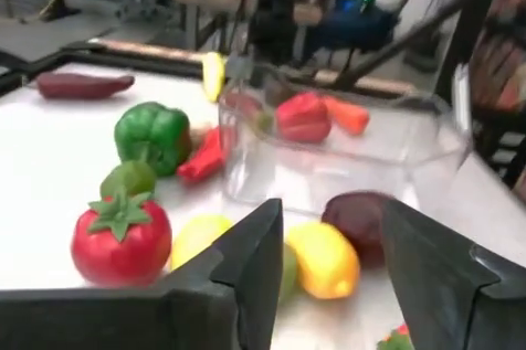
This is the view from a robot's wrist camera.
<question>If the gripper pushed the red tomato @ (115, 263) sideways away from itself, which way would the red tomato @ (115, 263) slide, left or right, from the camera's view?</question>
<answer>left</answer>
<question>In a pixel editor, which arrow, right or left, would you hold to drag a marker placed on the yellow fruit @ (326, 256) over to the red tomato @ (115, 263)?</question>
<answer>left</answer>
